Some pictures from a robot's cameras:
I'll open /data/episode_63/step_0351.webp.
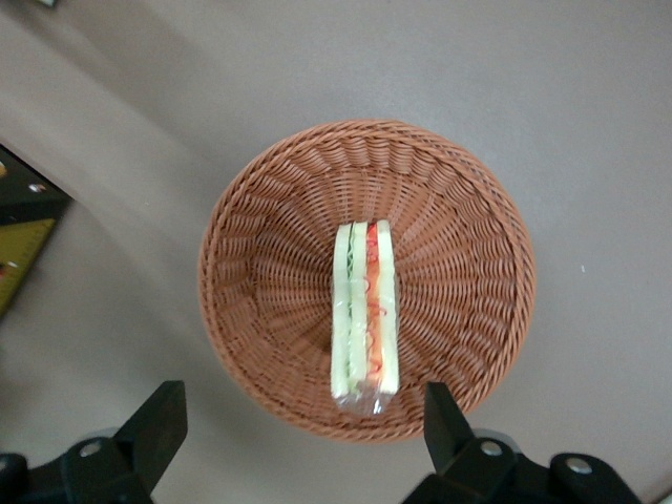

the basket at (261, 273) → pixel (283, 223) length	5.6 cm
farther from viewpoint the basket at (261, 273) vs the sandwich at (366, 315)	The basket
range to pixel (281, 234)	39.5 cm
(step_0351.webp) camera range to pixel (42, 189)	38.8 cm
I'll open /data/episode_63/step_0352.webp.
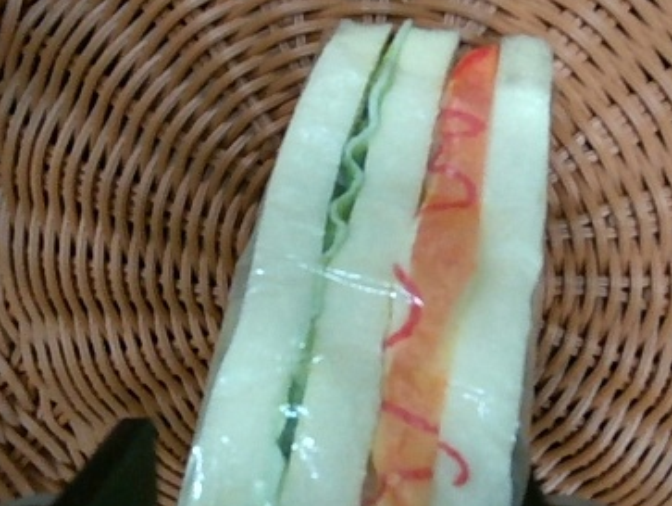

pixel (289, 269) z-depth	12.6 cm
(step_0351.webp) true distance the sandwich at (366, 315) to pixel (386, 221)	9.1 cm
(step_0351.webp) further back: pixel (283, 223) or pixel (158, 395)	Pixel (283, 223)
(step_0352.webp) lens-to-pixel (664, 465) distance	19.1 cm
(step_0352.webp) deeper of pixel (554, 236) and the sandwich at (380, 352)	Pixel (554, 236)
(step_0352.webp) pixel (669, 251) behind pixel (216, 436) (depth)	5.6 cm
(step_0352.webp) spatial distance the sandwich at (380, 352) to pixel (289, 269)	2.2 cm
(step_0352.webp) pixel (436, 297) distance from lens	12.1 cm
